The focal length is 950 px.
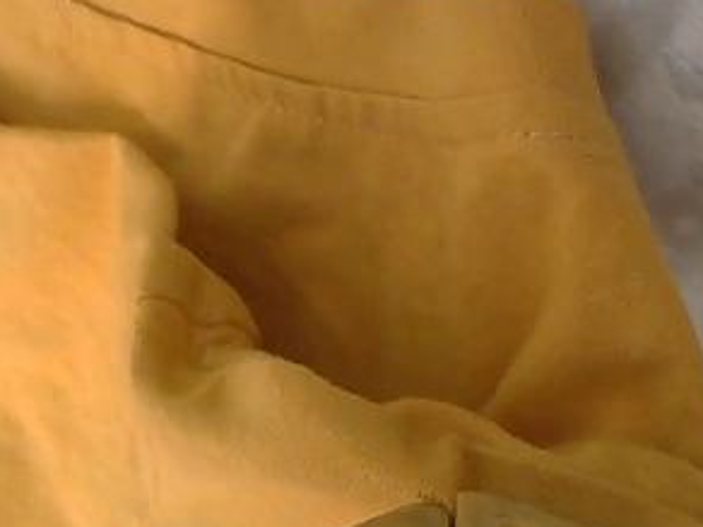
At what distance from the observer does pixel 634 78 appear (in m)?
0.123

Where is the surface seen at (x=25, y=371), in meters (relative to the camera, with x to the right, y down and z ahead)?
(-0.064, 0.021, 0.196)

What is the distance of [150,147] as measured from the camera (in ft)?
0.544

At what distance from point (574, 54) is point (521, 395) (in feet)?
0.152

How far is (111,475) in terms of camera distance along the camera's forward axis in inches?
7.37

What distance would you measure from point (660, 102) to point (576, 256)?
0.93 inches

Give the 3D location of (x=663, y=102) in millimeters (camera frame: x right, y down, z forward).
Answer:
(42, -22, 122)

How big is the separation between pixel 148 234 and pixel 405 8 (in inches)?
2.21

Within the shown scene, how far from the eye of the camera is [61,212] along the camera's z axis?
17.4 centimetres

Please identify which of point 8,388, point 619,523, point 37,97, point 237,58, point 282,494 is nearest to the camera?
point 619,523

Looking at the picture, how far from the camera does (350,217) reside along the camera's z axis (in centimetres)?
15.2

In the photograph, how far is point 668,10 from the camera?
117mm

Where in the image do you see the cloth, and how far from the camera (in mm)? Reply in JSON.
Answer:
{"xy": [49, 354], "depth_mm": 190}

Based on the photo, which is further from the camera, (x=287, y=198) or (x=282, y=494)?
(x=287, y=198)

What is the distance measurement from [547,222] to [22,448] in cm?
12.7

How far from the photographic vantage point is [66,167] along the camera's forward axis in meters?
0.170

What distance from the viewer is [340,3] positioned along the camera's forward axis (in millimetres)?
141

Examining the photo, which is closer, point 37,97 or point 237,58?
point 237,58
